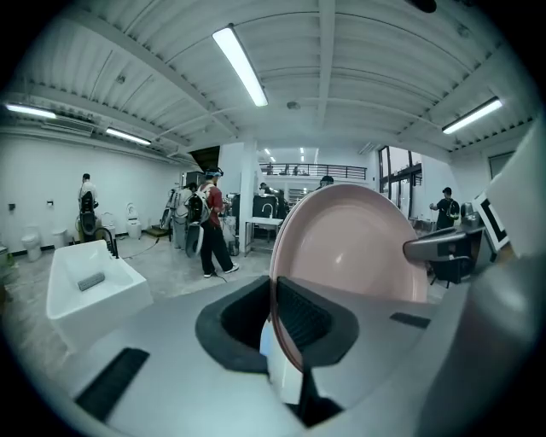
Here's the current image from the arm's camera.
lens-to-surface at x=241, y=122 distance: 2.39 m.
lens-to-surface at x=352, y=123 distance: 1.99 m.
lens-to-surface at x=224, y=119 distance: 2.16 m.
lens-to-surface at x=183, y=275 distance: 1.60 m.
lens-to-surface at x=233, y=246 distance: 2.59 m.
